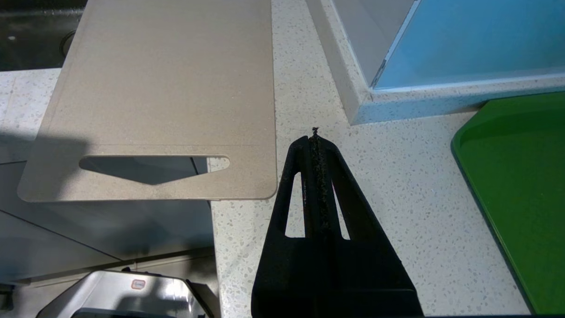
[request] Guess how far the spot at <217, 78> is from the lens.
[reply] It's about 38 cm away.
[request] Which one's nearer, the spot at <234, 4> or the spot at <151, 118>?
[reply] It looks like the spot at <151, 118> is nearer.
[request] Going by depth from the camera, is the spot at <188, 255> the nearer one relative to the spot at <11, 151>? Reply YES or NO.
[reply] NO.
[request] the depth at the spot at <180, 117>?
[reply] Roughly 35 cm from the viewpoint.
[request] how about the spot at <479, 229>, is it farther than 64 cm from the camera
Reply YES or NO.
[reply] NO.
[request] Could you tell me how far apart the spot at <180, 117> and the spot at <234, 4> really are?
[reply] Straight line: 21 cm.
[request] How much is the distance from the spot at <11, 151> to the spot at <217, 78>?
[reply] About 24 cm, straight-line.
